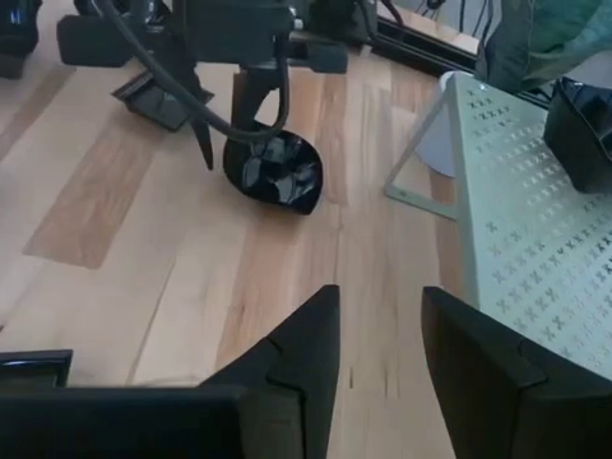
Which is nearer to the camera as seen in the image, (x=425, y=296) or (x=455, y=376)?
(x=455, y=376)

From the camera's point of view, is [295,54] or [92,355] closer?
[92,355]

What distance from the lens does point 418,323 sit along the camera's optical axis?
33.1 cm

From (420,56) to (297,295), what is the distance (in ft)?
1.39

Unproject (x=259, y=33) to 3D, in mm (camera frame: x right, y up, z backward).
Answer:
(-26, 113, -242)

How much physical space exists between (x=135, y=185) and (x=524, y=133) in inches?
11.63

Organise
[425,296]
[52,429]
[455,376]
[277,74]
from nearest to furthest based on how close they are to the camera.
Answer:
[52,429]
[455,376]
[425,296]
[277,74]

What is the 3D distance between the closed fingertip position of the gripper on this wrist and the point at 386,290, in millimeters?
241

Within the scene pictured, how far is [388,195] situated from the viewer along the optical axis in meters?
0.41

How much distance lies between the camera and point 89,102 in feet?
1.21

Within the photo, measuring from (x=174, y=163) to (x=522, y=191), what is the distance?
0.27 meters

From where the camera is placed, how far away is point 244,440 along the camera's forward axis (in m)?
0.04

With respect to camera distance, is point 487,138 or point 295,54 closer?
point 487,138

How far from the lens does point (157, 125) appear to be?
1.233ft

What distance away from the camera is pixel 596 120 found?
290 mm

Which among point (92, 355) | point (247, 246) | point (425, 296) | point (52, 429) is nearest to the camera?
point (52, 429)

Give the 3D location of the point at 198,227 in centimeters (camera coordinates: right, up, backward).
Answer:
(-8.2, 0.1, -32.7)

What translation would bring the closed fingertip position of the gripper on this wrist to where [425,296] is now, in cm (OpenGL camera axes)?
(1.0, 0.3, 0.7)

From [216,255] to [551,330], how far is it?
0.743 feet

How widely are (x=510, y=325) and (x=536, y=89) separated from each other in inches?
11.66

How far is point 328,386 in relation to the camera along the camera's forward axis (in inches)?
3.26

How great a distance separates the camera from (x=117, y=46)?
26.1 cm

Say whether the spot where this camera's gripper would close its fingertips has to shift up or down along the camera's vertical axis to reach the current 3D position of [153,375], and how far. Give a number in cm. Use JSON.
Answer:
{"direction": "down", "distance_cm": 6.9}

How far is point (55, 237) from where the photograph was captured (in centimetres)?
29.1

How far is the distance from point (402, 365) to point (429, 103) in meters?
0.32

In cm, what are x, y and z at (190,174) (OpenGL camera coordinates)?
(-9.5, 4.6, -35.5)

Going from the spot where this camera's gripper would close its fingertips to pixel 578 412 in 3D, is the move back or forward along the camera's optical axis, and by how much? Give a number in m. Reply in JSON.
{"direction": "back", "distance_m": 0.063}
